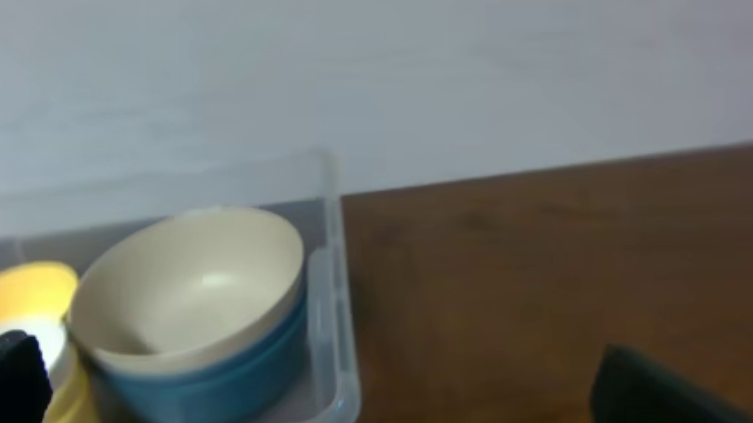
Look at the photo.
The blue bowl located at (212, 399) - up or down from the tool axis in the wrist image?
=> Head down to aim at the blue bowl located at (212, 399).
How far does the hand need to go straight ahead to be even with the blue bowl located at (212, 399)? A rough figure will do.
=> Looks like 0.19 m.
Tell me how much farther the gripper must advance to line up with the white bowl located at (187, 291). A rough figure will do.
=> Approx. 0.30 m.
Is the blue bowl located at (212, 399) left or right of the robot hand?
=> Left for the blue bowl located at (212, 399).
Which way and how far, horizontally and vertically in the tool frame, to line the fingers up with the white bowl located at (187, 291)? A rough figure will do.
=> The alignment correction needed for the white bowl located at (187, 291) in the gripper frame is 0.10 m left and 0.20 m down.
